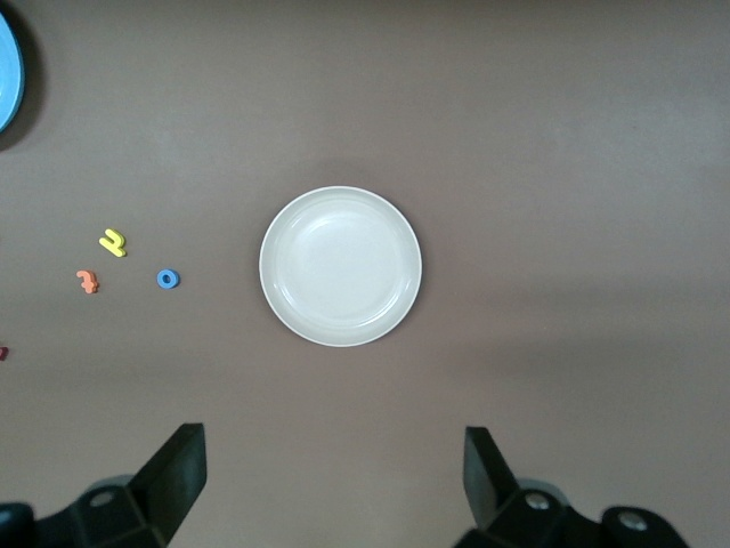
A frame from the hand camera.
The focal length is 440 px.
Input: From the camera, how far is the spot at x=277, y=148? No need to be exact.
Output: 0.54 meters
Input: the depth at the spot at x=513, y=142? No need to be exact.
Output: 0.53 meters
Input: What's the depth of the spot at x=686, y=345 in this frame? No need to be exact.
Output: 0.57 meters
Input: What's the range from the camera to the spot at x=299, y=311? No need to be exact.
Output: 0.56 meters
